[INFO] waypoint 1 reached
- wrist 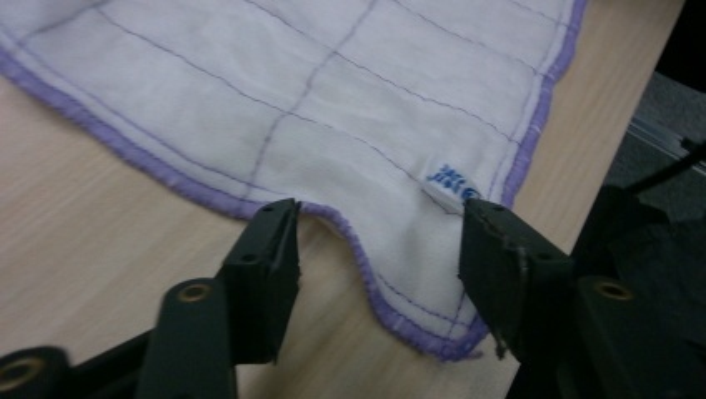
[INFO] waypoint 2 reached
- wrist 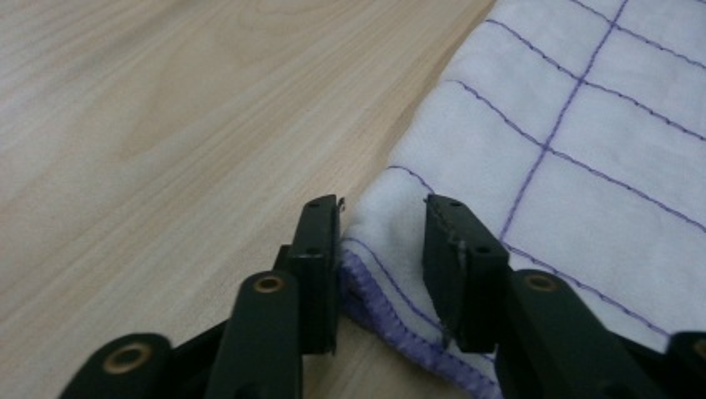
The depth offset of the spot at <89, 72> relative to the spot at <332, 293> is 59 millimeters.
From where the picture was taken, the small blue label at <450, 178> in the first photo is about 129 millimeters away.
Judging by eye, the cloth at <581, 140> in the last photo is 141 millimeters from the camera.
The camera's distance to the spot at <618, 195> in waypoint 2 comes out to 131 millimeters.
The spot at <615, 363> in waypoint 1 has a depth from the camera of 50 millimeters.
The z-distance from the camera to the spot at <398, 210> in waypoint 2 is 97 millimeters.
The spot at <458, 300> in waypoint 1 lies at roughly 112 millimeters from the camera.
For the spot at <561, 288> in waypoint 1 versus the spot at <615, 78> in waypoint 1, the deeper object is the spot at <615, 78> in waypoint 1.
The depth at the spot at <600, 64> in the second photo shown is 162 millimeters.
